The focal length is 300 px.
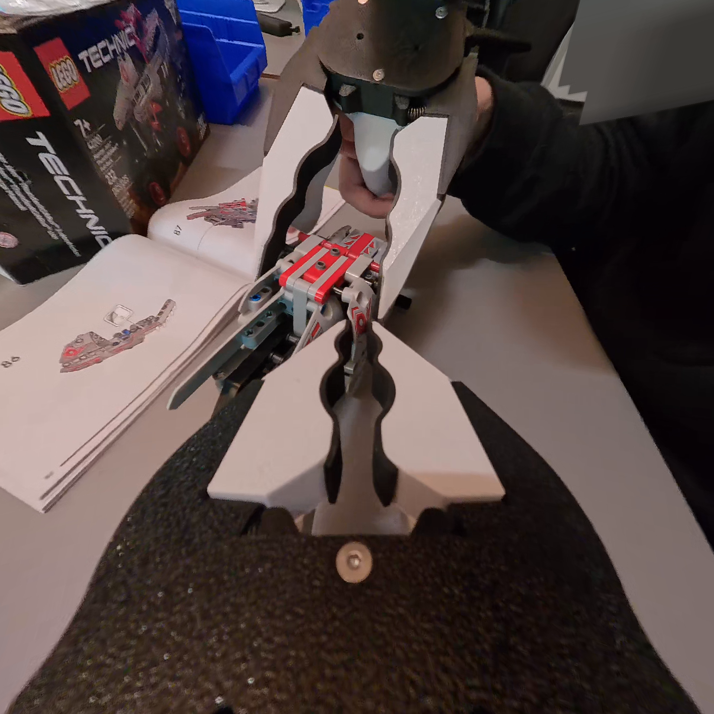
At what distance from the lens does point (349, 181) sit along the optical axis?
21.6 centimetres

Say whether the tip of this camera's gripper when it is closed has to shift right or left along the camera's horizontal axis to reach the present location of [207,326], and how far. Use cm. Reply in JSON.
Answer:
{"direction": "left", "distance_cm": 11.6}

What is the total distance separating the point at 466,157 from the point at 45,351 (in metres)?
0.348

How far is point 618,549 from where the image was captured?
179mm

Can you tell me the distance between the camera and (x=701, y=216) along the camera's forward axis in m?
0.214

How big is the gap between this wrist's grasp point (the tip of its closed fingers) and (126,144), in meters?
0.278

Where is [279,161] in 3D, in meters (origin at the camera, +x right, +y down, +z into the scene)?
(-0.040, -0.101, 0.155)

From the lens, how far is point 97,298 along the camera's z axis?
23.6cm

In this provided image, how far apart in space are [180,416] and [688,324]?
0.352m

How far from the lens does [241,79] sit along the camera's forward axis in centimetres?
42.4

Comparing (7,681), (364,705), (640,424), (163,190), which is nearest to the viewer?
(364,705)

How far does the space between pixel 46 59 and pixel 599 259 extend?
45.0cm

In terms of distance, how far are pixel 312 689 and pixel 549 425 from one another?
236mm

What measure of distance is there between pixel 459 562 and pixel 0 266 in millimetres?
353

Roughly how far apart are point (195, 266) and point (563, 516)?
0.963ft

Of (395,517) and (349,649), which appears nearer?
(349,649)

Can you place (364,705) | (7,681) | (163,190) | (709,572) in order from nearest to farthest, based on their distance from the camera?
(364,705)
(7,681)
(709,572)
(163,190)

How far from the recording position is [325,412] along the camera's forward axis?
0.278 ft

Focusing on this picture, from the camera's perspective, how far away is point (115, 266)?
24.9 cm

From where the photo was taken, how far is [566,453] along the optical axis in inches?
8.28

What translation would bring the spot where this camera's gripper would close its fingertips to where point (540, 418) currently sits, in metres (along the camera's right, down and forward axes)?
(0.137, 0.060, 0.071)

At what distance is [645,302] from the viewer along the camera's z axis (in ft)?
0.780

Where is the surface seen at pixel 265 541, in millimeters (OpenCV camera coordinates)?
(-16, 32, 53)

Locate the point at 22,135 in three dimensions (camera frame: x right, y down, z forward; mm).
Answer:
(-215, -142, 192)

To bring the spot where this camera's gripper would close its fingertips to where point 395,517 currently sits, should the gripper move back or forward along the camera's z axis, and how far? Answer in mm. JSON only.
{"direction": "forward", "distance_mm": 23}

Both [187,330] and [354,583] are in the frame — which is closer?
[354,583]

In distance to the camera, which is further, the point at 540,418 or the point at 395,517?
the point at 540,418
